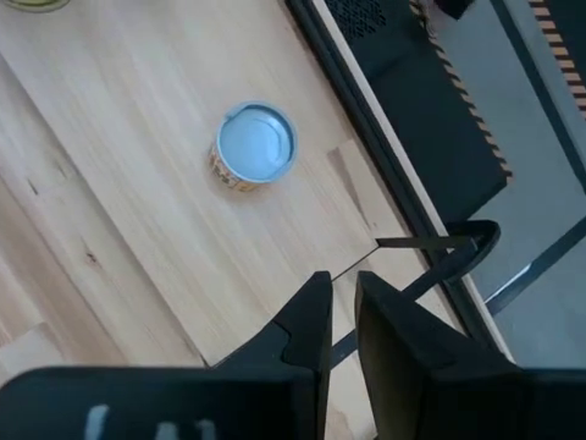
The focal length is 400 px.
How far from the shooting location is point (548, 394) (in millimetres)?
33

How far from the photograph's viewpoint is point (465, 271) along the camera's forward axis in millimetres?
439

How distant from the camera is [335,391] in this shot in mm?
425

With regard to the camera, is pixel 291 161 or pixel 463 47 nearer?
pixel 291 161

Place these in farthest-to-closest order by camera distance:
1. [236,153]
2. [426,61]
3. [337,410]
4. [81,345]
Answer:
[426,61]
[337,410]
[81,345]
[236,153]

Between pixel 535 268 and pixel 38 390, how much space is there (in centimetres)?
185.8

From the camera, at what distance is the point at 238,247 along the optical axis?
36.2 centimetres

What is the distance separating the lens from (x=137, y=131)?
343 millimetres

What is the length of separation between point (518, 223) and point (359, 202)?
1.405 metres

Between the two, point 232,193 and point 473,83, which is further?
point 473,83

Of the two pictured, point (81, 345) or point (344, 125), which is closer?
point (81, 345)

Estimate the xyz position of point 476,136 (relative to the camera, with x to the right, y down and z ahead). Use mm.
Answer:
(714, -324, 1509)

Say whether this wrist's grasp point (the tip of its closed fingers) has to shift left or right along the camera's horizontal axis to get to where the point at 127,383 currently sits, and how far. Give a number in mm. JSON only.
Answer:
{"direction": "left", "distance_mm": 29}

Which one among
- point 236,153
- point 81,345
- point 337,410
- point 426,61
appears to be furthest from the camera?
point 426,61

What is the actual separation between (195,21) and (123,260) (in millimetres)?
231

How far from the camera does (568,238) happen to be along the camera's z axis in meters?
1.647

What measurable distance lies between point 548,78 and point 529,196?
543mm

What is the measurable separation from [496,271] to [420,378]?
1666 mm

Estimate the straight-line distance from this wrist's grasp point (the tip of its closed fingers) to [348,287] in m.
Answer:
0.331

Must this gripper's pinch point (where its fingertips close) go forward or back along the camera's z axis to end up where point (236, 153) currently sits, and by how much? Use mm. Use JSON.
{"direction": "forward", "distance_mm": 202}

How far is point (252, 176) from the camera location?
31.2cm

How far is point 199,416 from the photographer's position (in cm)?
3.5

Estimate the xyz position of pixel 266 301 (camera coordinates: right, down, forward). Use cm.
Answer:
(-2.4, 7.5, 36.7)

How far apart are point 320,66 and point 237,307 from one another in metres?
0.276

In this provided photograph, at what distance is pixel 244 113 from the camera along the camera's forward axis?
1.034 feet

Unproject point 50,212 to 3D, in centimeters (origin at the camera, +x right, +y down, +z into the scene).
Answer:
(-21.5, -0.7, 35.6)

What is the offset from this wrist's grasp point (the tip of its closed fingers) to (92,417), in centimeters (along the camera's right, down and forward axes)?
(-3.2, -0.2, -7.4)
